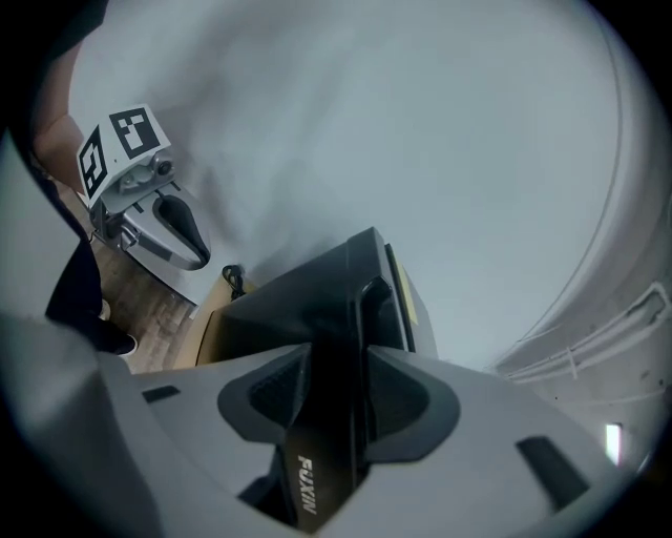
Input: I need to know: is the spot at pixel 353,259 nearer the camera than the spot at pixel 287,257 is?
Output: Yes.
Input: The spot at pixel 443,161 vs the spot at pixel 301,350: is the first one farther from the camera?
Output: Yes.
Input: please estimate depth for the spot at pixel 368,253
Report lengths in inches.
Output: 5.2
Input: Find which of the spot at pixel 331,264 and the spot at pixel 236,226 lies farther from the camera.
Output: spot at pixel 236,226
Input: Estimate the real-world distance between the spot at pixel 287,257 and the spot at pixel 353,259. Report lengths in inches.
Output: 14.8
